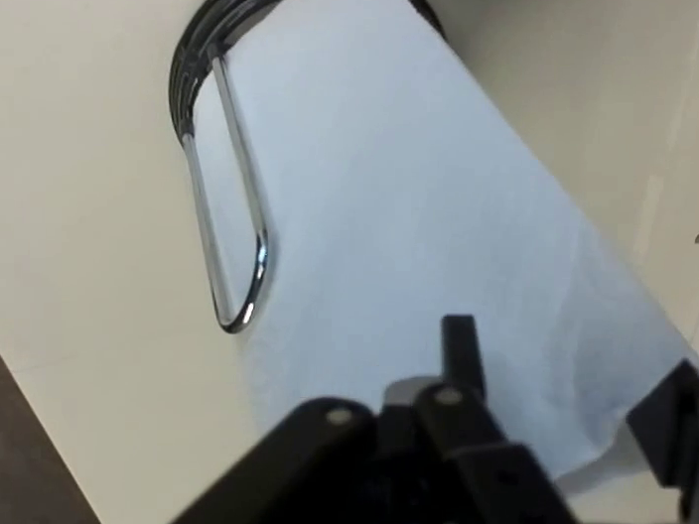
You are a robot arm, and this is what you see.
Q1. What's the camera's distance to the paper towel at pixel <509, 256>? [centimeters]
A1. 19.5 centimeters.

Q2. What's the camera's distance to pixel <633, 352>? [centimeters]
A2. 15.5 centimeters.

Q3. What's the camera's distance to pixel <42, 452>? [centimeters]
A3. 188.1 centimeters.

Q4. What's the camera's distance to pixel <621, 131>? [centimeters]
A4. 53.1 centimeters.

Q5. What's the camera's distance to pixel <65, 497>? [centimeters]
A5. 201.2 centimeters.

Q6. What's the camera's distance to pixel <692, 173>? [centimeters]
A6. 57.9 centimeters.

